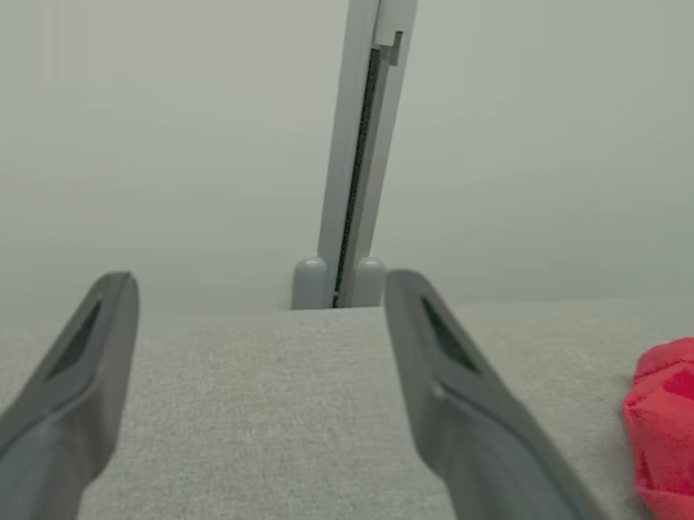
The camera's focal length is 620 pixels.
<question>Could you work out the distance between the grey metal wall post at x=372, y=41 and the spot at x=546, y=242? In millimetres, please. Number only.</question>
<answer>357</answer>
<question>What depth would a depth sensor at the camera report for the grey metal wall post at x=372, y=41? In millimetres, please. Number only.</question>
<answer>655</answer>
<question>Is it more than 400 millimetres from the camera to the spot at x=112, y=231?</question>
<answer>Yep</answer>
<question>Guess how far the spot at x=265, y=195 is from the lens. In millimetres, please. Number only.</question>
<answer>703</answer>
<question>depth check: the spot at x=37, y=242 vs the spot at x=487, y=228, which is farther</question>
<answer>spot at x=487, y=228</answer>
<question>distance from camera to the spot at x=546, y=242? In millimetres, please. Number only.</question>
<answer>835</answer>
